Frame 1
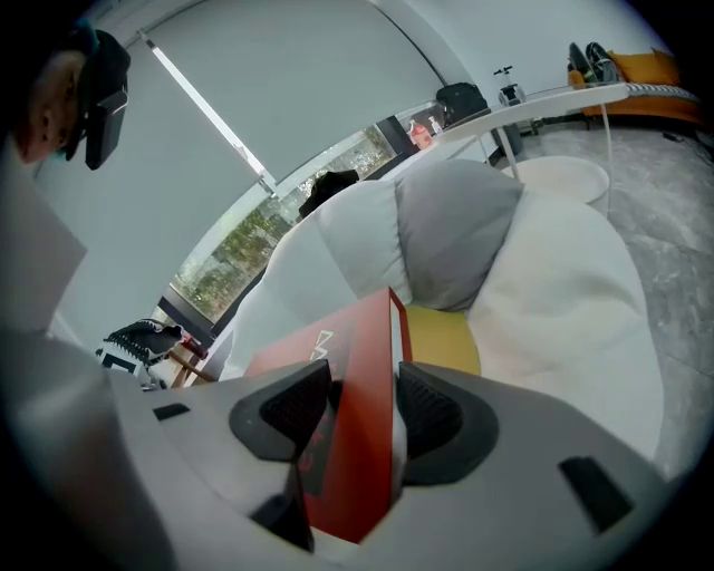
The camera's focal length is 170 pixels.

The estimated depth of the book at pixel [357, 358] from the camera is 10.2 centimetres.
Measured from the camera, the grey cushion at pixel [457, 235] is 24.5 centimetres away.
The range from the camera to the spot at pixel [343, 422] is 7.9 centimetres.
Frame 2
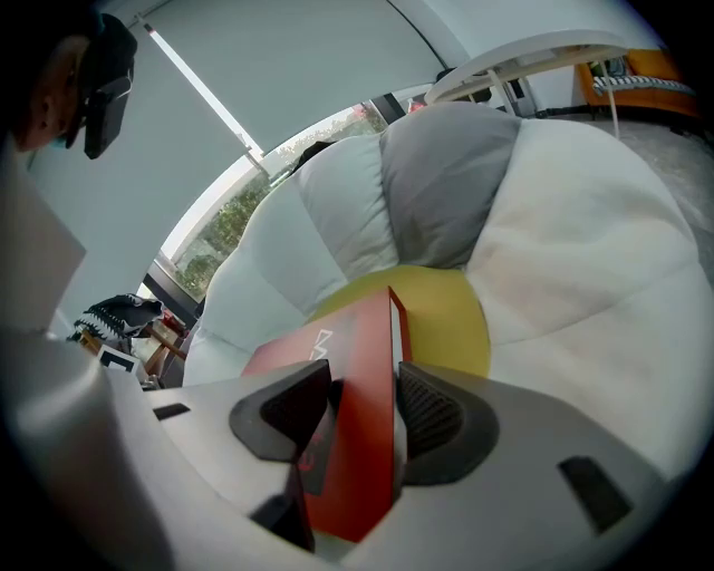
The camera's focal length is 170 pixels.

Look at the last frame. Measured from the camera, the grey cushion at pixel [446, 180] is 18.6 centimetres away.
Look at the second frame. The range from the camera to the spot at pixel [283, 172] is 75.7 centimetres.
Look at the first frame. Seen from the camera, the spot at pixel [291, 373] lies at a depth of 7.4 centimetres.
